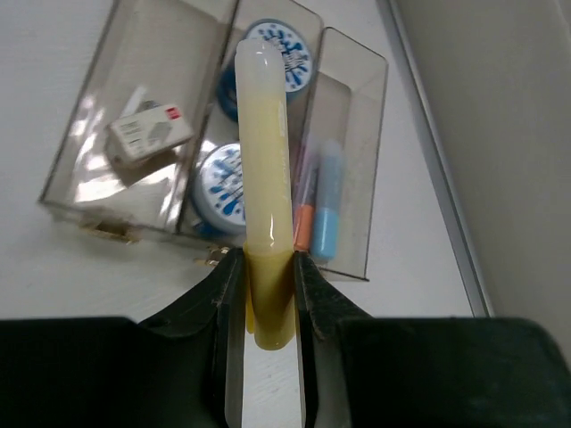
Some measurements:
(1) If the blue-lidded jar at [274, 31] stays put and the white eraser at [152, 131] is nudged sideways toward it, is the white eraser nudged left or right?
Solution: Right.
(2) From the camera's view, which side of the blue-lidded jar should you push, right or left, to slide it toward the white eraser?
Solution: Right.
